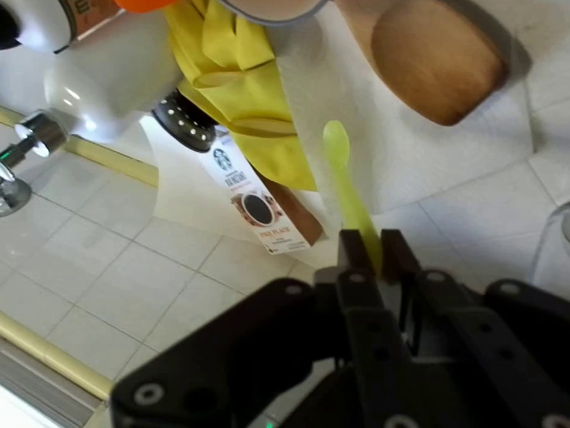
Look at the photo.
Question: What's the straight distance from the spot at column 198, row 103 over to the spot at column 381, row 161, in cm? Digits only.
Answer: 17.0

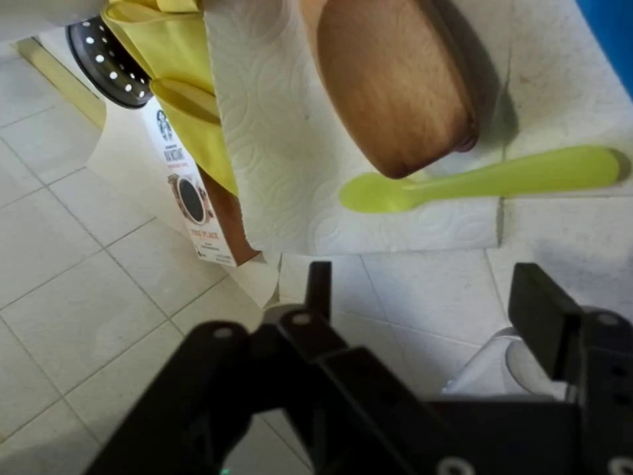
Question: What's the straight distance from the spot at column 317, row 417 over to the spot at column 206, row 329, in cm? Digits only.
Answer: 3.3

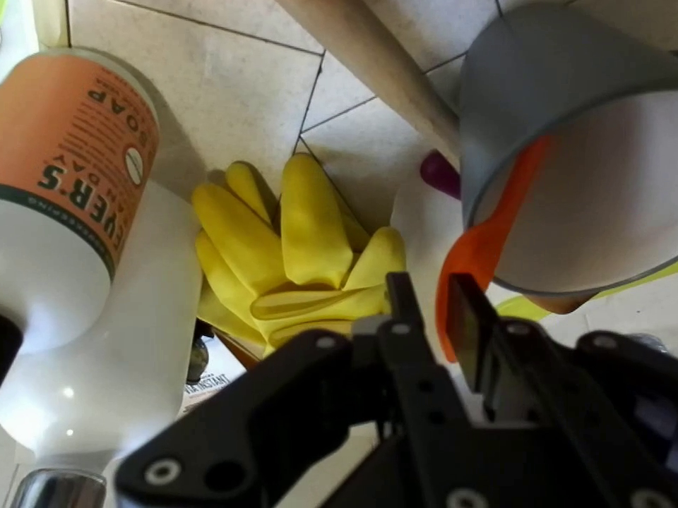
Question: What's the straight distance from the spot at column 182, row 249 over to the spot at column 612, row 36, in cm? Digits only.
Answer: 20.6

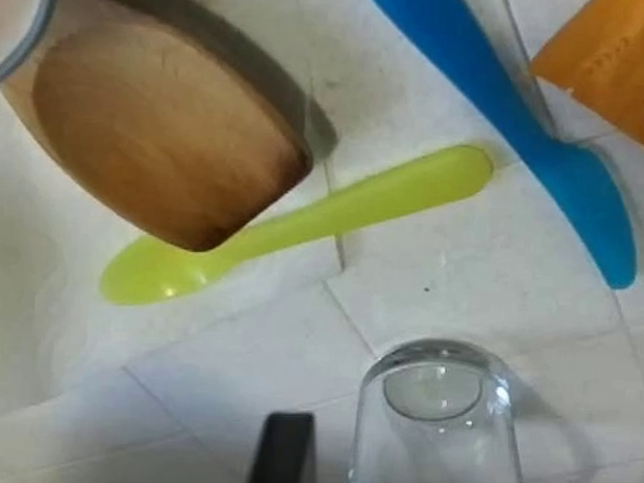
Question: What's the straight distance from the spot at column 564, row 237 over to the spot at column 508, row 424, in cm? Digits only.
Answer: 8.8

